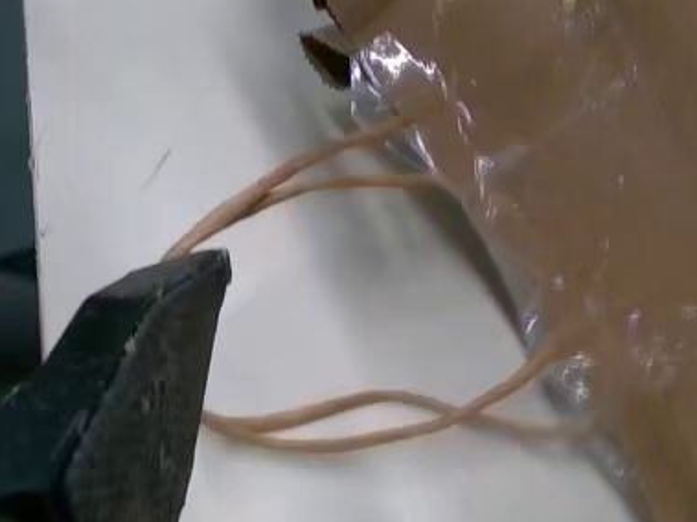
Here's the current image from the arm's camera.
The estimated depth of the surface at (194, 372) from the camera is 9.0 cm.
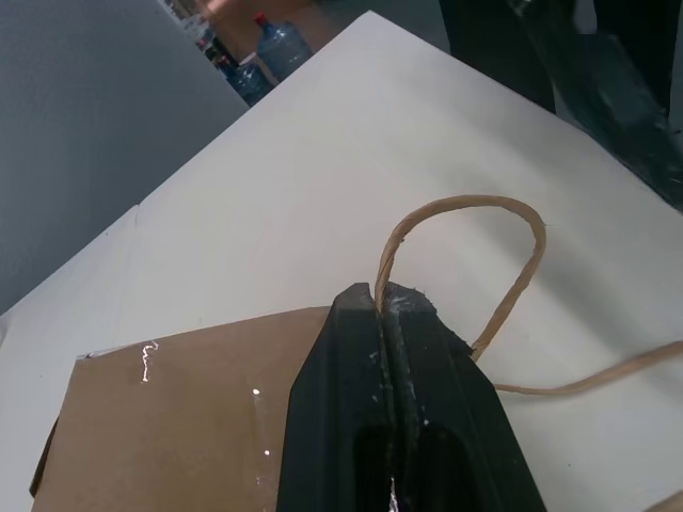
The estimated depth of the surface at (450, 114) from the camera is 31.5 cm.
